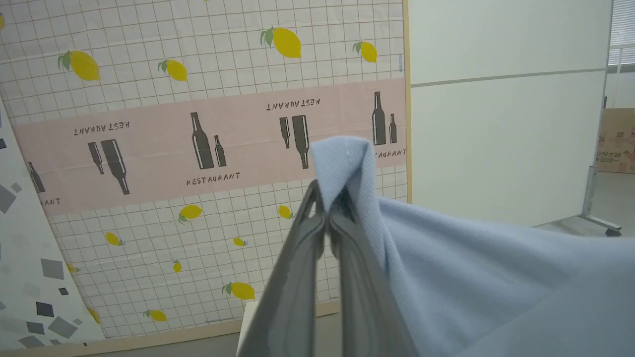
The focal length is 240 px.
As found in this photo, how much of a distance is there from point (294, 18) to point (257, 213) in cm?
65.8

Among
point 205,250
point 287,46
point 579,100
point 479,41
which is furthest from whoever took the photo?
point 579,100

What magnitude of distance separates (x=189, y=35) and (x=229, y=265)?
789 millimetres

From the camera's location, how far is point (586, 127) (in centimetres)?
120.7

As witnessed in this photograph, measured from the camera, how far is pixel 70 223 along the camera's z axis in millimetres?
784

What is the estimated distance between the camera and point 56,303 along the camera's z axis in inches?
33.58

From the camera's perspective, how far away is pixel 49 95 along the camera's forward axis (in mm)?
678

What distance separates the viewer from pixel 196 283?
0.910m

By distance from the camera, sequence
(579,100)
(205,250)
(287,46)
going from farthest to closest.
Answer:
(579,100) → (205,250) → (287,46)

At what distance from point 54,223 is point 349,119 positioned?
3.518ft

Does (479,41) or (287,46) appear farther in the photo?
(479,41)

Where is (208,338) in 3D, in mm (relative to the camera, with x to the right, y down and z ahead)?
(-450, 710, 981)

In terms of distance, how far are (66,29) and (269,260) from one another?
38.03 inches

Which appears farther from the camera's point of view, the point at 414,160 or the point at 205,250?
the point at 414,160

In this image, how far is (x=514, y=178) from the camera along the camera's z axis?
1212mm

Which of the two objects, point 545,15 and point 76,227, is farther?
point 545,15

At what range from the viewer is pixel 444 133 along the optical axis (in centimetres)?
109.1

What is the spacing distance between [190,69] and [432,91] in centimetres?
93.5

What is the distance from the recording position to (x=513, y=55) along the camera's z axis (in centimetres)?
104.7

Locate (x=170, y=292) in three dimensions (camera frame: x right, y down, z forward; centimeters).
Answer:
(-55.8, 47.3, 90.6)

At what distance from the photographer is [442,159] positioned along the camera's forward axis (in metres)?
1.122

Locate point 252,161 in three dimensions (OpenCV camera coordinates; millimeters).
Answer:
(-217, -26, 826)

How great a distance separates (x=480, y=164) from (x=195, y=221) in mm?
1281
